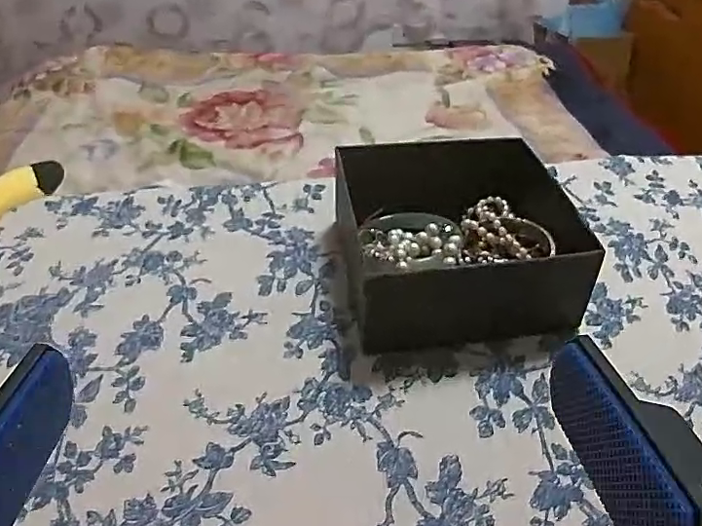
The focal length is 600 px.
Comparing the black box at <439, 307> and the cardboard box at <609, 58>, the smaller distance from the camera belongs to the black box.
